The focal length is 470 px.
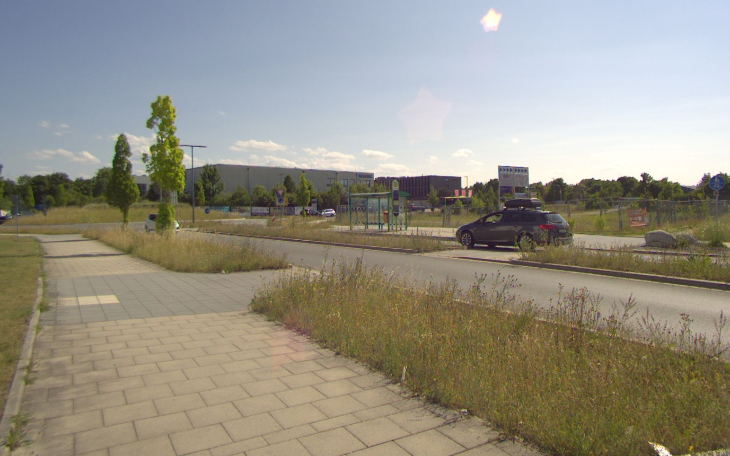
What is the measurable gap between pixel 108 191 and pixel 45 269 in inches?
686

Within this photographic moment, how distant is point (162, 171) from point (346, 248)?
326 inches

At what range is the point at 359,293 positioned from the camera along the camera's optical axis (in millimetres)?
7784

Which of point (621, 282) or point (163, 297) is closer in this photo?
point (163, 297)

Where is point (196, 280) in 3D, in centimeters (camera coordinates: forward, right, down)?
(1024, -364, 109)

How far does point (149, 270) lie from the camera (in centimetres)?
1190

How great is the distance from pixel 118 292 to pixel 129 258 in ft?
22.9

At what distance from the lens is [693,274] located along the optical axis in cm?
911

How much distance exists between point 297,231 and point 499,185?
1031 centimetres

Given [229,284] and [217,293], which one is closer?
[217,293]

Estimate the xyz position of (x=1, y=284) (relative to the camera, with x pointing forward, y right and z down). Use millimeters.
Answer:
(9203, -6984, 1031)

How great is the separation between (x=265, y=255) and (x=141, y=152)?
927 centimetres

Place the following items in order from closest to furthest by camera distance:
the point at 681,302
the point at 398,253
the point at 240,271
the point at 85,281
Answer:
the point at 681,302 < the point at 85,281 < the point at 240,271 < the point at 398,253

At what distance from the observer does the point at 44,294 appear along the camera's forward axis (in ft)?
27.5

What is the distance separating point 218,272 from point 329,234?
976cm

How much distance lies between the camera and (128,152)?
28394 millimetres

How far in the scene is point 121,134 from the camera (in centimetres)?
2823

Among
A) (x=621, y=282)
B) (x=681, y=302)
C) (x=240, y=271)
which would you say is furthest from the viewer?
(x=240, y=271)

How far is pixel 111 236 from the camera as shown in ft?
74.2

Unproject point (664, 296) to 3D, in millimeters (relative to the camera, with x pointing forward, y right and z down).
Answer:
(7698, 5029, 1108)

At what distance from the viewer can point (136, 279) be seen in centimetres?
1031

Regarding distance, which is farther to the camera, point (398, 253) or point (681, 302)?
point (398, 253)

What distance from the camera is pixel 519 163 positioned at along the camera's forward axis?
2271 centimetres
